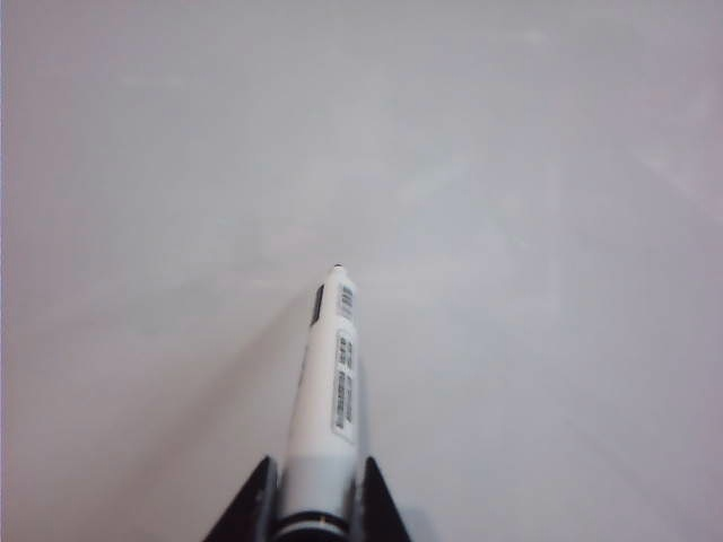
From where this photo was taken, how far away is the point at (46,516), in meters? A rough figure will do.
0.38 m
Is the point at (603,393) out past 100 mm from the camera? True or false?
true
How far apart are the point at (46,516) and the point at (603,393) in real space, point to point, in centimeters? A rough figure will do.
39 cm
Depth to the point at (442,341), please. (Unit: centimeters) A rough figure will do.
28 cm
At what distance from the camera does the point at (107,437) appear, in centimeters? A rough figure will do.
34 cm
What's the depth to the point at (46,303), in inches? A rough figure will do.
13 in
